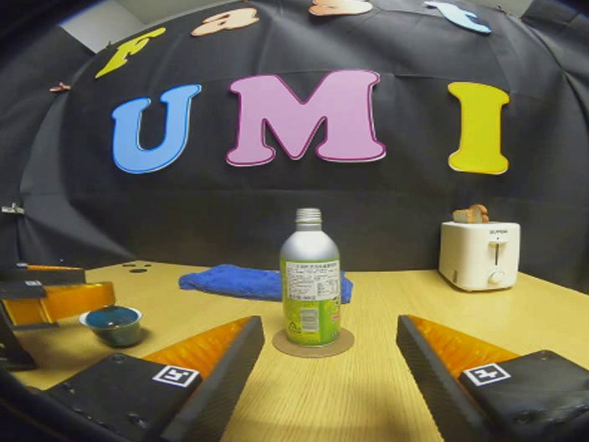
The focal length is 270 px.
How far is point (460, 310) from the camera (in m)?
0.382
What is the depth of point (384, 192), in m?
0.614
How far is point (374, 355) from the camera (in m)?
0.274
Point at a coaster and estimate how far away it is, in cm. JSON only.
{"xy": [299, 352], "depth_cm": 27.9}
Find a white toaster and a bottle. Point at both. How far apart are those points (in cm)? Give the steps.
White toaster: pixel (478, 244), depth ≈ 43.8 cm
Bottle: pixel (311, 280), depth ≈ 26.8 cm
Offset across the image ≈ 29.6 cm
Depth offset = 43.8 - 26.8 = 17.0 cm
Straight-line distance = sqrt(offset across the image^2 + depth offset^2) = sqrt(29.6^2 + 17.0^2) = 34.1 cm
